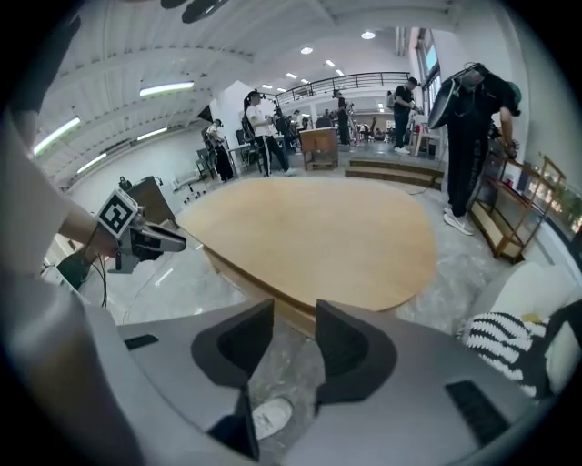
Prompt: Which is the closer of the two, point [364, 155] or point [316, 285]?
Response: Point [316, 285]

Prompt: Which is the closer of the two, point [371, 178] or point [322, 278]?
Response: Point [322, 278]

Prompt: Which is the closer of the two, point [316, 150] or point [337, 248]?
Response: Point [337, 248]

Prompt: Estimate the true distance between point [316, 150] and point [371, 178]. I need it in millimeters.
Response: 1097 millimeters

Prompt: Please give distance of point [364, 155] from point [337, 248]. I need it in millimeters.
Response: 2662 millimeters

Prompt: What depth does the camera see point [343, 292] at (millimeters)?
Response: 162 millimeters

